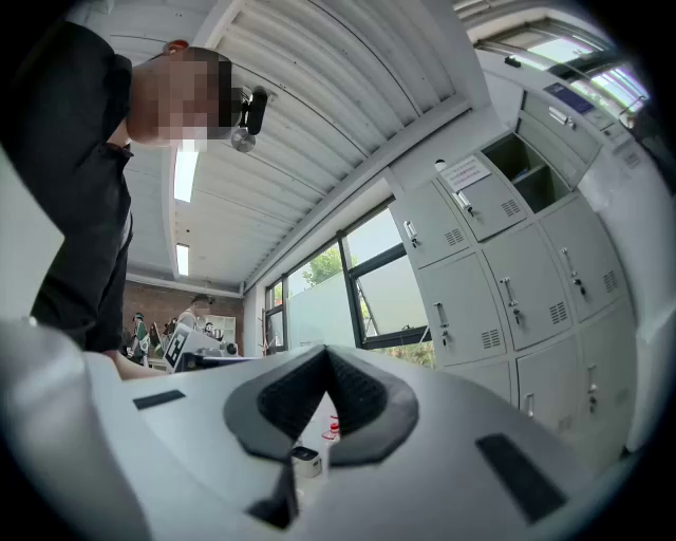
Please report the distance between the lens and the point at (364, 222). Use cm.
206.8
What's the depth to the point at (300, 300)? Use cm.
286.7
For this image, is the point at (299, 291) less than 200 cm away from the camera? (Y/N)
N
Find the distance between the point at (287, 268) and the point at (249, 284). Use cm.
145.8
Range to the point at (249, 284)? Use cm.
390.1
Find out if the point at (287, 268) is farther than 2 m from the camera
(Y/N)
Y
